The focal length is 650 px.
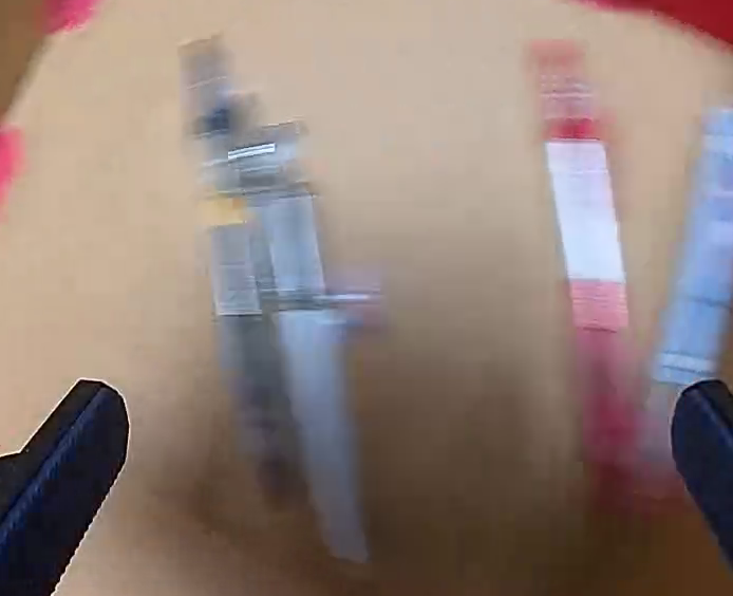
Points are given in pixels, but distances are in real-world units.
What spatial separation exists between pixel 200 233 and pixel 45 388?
6.3cm

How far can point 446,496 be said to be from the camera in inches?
6.24

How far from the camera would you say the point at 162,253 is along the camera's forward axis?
0.542ft

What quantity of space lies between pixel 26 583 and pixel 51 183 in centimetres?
12.5

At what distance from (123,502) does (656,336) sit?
15.0 centimetres

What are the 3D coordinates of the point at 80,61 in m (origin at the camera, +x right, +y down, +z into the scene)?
(-0.087, -0.068, 0.172)

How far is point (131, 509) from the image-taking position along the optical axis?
16.1 cm

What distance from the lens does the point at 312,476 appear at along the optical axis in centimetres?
16.0

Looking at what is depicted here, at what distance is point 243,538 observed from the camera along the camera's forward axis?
16.0 cm

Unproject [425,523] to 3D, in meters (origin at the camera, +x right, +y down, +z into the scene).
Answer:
(0.014, 0.058, 0.158)

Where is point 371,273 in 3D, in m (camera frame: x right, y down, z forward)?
(0.001, -0.006, 0.164)

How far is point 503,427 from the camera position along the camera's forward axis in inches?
6.26

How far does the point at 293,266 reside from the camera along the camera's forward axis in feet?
0.541

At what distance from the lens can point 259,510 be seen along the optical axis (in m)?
0.160

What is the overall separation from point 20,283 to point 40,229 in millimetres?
16

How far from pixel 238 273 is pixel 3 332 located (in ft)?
0.239

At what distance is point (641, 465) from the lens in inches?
6.27

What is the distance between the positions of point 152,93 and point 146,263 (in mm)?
48
